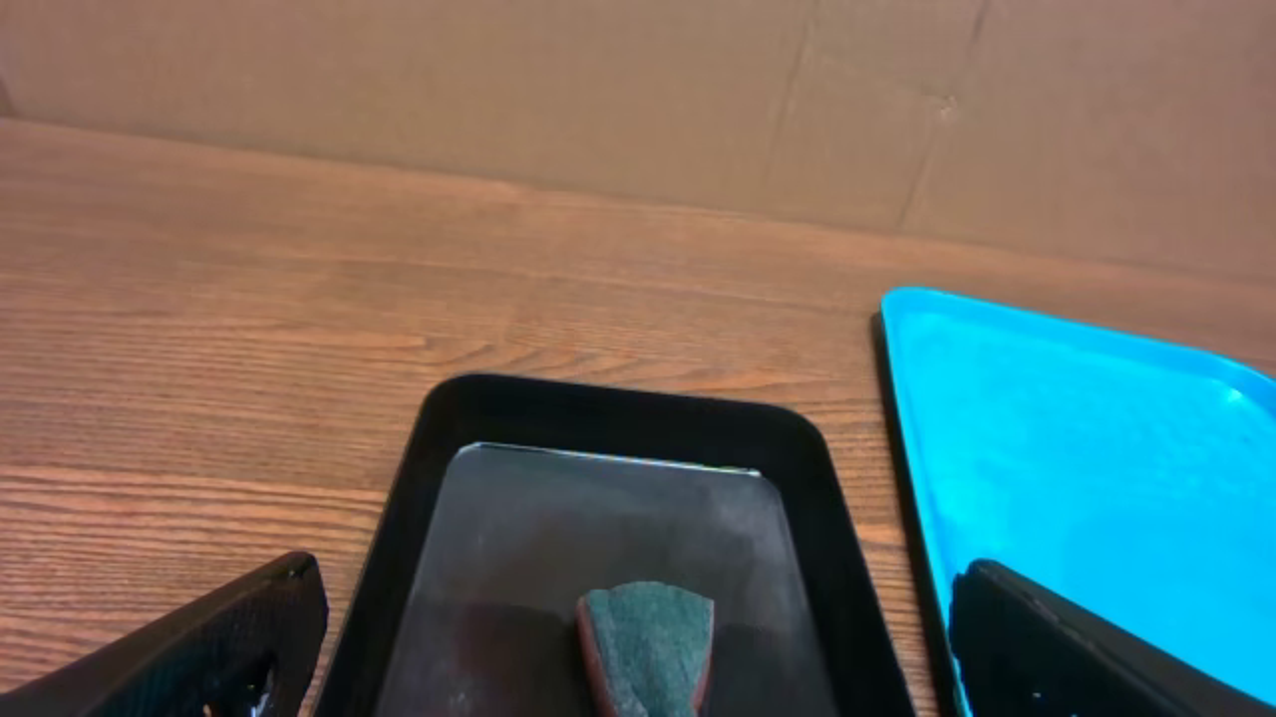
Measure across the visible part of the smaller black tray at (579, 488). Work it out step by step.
Real size ≈ 18.9 cm
Edges: (373, 546), (858, 546)
Size in the image = 858 - 373 = 485 px
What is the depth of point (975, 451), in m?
0.377
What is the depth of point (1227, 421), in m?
0.444
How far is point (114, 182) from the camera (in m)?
0.480
